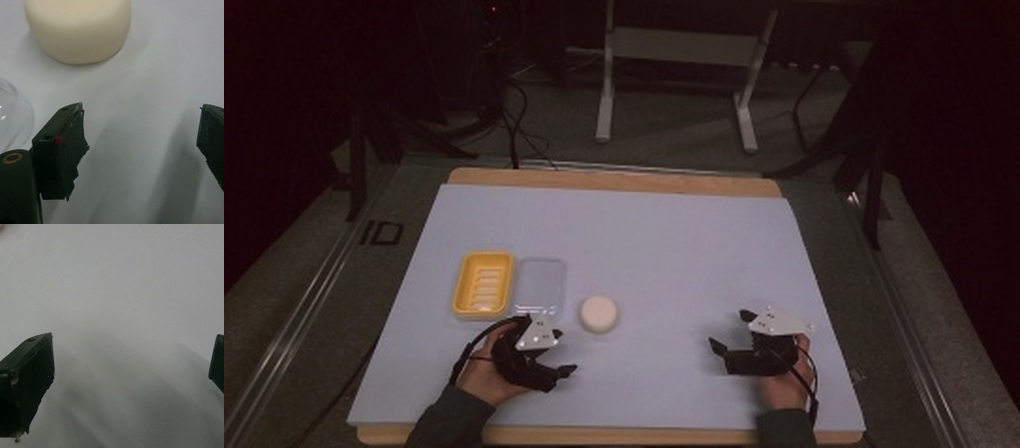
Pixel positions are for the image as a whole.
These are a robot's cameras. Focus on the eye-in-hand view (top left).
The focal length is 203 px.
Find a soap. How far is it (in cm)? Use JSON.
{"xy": [79, 28], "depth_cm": 10.8}
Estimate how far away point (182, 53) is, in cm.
14.4
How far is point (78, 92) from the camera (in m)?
0.132
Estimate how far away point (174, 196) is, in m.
0.103
